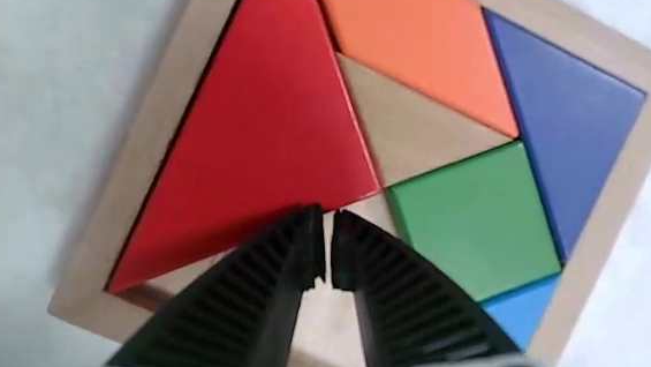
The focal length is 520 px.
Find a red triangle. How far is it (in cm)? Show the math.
Location: (260, 127)
Edge pixels: (192, 103), (377, 191)
Span in pixels = sqrt((377 - 192)**2 + (191 - 103)**2) = 205 px
Physical span ~ 4.9 cm
Distance = focal length * physical span / span in pixels = 520 * 4.9 / 205 = 12.4 cm
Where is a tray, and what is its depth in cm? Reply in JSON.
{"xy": [184, 69], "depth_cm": 12.3}
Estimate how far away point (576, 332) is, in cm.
14.0
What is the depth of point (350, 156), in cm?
12.6
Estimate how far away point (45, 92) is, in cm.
12.7
